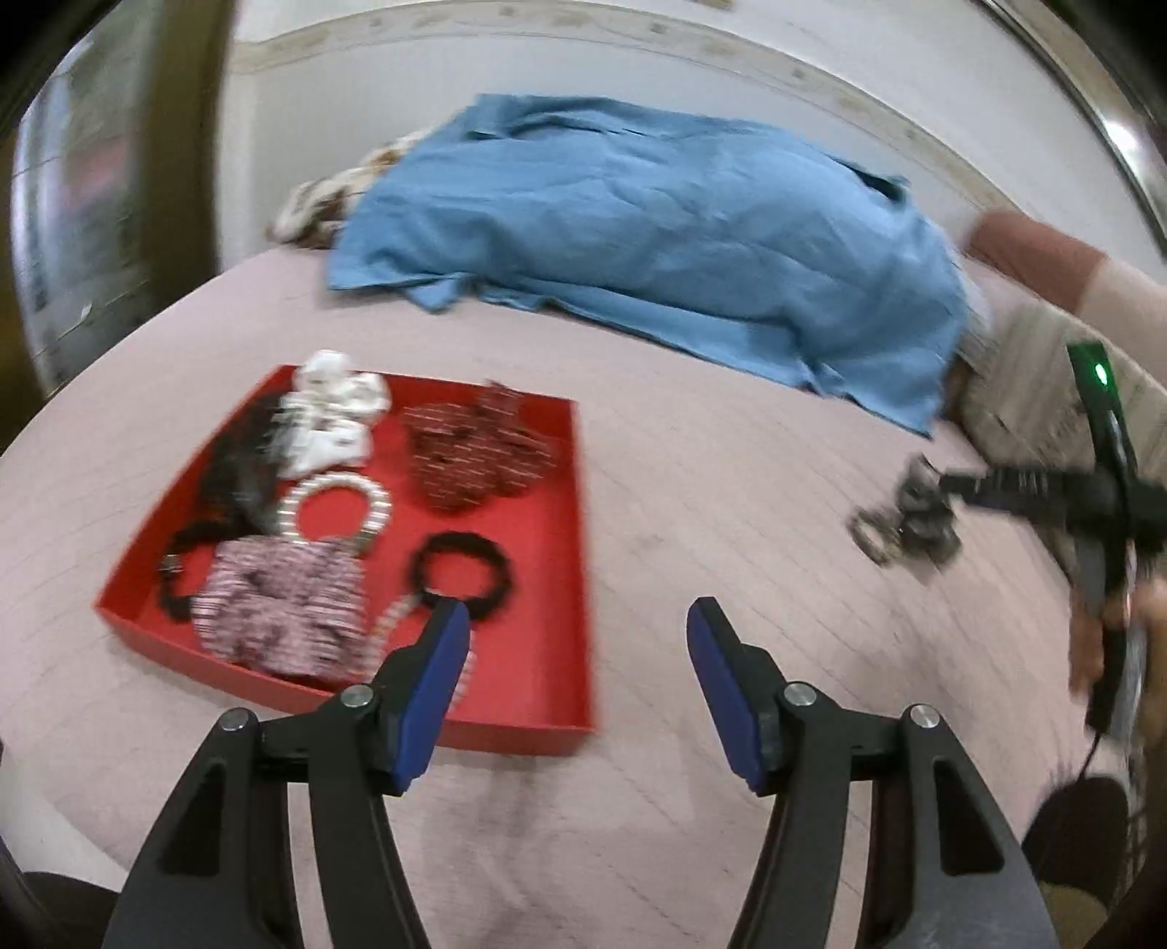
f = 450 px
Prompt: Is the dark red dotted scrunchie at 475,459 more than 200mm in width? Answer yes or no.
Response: no

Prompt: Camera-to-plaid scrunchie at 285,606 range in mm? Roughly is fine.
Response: roughly 154mm

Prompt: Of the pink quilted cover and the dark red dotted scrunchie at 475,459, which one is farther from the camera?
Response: the pink quilted cover

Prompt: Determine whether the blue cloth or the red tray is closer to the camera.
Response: the red tray

